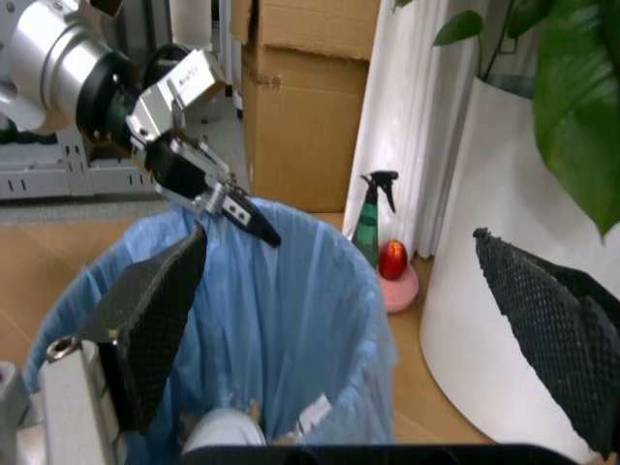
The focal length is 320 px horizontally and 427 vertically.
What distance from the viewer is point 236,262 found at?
338 mm

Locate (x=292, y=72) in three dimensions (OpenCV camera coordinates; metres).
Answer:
(-0.044, -0.351, 0.894)

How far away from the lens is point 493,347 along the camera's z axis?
507 mm

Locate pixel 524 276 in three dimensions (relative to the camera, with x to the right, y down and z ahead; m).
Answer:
(0.066, 0.009, 0.094)

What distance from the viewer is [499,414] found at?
0.530 meters

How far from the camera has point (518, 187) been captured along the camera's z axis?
43.6 centimetres

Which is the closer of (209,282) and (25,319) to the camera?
(209,282)

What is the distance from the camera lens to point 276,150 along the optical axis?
973 mm

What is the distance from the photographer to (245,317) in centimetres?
34.7

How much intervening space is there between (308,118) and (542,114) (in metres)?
0.693

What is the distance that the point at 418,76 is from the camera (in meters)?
0.730

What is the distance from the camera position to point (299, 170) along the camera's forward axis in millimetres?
1014

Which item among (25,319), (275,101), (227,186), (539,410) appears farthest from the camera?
(275,101)

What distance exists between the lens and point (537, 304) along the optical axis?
0.293 ft

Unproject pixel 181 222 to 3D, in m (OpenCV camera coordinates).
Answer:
(-0.126, -0.010, 0.311)

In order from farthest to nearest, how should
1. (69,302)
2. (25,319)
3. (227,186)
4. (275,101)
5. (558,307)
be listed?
(275,101)
(25,319)
(227,186)
(69,302)
(558,307)

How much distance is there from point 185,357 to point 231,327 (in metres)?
0.053

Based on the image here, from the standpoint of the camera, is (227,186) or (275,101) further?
(275,101)

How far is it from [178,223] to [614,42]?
1.420ft

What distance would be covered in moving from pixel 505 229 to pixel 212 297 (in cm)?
41.9

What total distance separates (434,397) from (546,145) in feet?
1.313

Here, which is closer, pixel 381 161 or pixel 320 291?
pixel 320 291

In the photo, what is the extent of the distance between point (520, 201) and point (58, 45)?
0.551 metres
